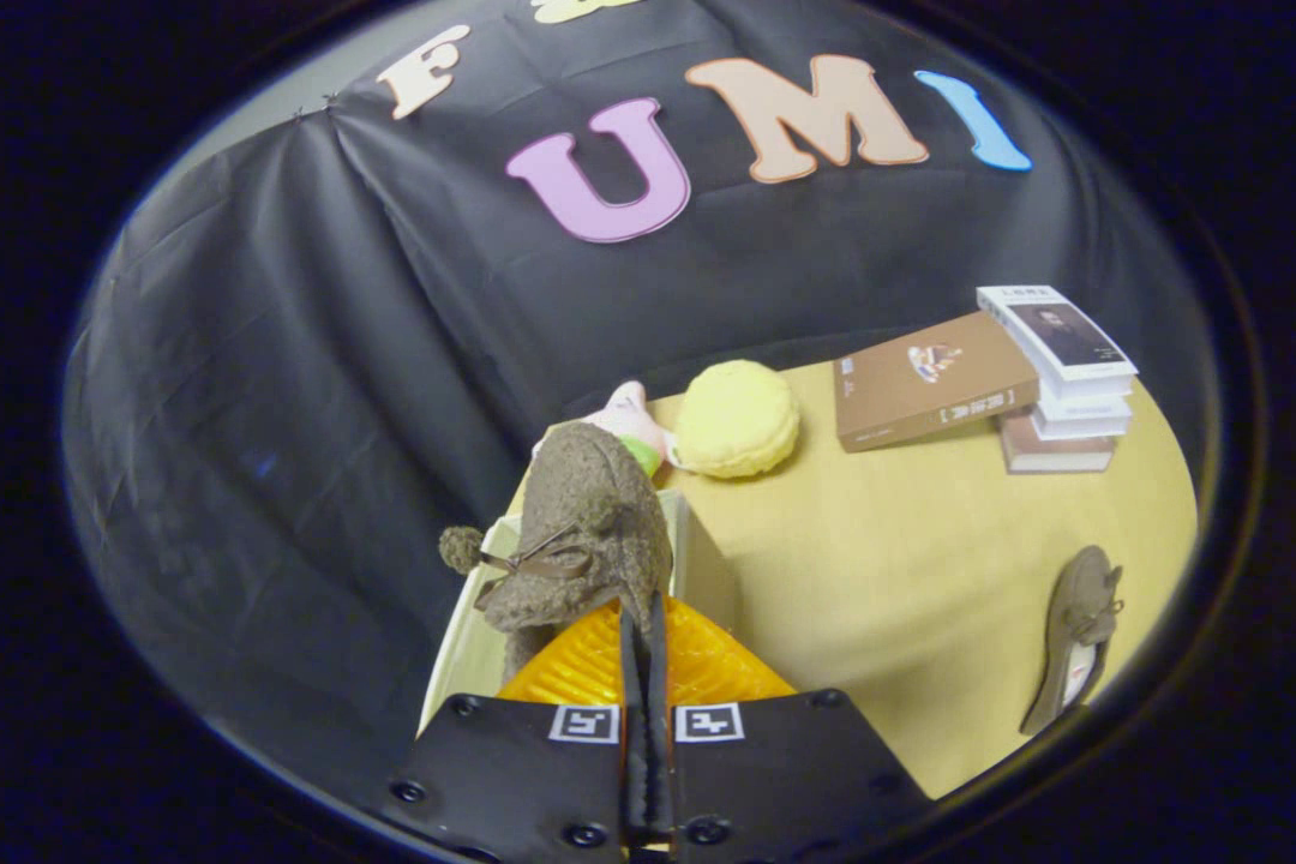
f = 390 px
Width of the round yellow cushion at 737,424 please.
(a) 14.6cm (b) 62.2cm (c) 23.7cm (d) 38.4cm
a
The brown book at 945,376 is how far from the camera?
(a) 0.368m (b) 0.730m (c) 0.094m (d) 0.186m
a
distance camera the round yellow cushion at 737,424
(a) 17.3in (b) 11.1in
a
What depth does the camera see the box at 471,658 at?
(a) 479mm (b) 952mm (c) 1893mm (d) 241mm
d
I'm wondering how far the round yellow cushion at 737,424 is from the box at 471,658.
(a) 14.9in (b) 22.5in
a
